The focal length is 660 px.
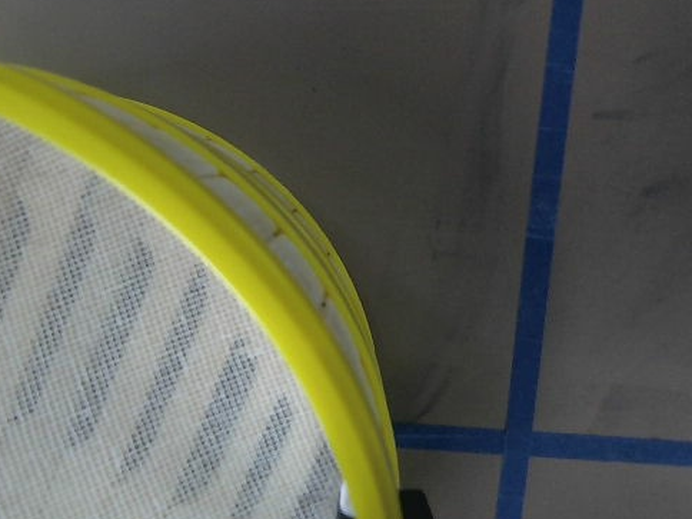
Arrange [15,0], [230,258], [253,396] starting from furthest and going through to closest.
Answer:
[15,0], [253,396], [230,258]

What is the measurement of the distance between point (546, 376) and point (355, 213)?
0.302ft

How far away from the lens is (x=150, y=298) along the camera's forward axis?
146mm

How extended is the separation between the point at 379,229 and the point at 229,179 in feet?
0.344

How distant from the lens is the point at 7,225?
0.143 meters

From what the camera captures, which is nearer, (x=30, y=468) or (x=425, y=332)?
(x=30, y=468)

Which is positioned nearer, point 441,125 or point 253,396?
point 253,396

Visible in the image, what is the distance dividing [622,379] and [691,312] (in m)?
0.034

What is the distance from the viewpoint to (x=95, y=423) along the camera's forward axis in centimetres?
15.1

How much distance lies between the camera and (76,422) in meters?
0.151

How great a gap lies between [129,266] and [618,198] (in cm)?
16.9

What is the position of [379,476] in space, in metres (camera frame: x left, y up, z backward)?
(-0.006, -0.039, -0.116)

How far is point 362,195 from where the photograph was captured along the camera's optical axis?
0.232 m

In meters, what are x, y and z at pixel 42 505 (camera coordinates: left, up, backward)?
(0.071, -0.058, -0.152)

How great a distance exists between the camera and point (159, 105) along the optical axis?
0.228 m

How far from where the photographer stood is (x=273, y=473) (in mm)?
148

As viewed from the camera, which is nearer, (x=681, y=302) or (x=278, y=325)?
(x=278, y=325)

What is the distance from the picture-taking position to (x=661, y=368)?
241mm

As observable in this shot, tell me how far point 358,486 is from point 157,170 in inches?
2.52

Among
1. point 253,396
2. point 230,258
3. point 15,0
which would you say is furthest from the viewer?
point 15,0

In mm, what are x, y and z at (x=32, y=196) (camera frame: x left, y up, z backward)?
(67, 14, -141)

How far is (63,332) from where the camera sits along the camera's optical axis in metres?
0.148

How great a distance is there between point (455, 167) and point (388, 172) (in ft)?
0.076
